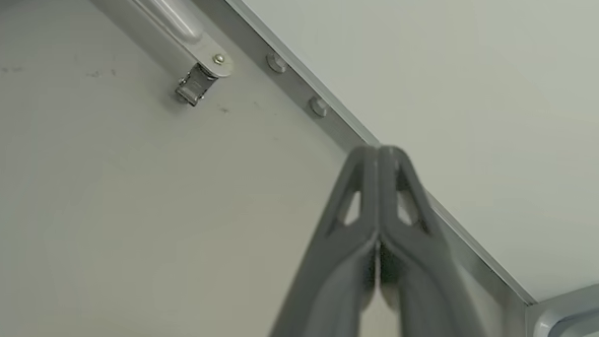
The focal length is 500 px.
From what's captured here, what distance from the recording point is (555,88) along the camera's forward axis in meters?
0.625

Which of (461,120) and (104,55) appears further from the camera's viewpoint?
(461,120)

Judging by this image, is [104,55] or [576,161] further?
[576,161]

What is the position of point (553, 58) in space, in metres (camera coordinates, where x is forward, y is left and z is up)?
(0.599, -0.331, 0.143)

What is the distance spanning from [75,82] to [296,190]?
320 mm

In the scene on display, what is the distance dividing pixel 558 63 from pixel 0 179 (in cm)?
64.3

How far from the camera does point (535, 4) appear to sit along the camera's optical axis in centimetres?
56.4

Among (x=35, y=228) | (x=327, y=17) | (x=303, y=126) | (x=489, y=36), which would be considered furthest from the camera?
(x=303, y=126)

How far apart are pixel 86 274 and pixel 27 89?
8.08 inches

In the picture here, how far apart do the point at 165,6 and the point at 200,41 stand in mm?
57

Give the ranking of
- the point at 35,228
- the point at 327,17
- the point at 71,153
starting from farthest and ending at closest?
the point at 327,17
the point at 71,153
the point at 35,228

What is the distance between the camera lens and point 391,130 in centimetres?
76.6

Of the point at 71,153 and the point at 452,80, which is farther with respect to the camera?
the point at 452,80

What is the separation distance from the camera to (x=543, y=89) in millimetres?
632

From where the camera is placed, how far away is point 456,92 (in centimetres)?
68.2

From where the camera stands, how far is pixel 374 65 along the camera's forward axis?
69.9 cm

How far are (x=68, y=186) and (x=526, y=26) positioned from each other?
1.828 ft

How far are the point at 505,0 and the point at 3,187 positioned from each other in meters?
0.580

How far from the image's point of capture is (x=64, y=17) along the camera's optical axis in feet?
2.008

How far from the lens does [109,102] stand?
0.604m

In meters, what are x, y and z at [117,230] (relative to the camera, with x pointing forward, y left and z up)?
(0.551, 0.187, -0.064)

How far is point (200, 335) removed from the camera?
22.13 inches

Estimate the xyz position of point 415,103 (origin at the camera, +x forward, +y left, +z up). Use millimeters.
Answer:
(718, -175, 98)
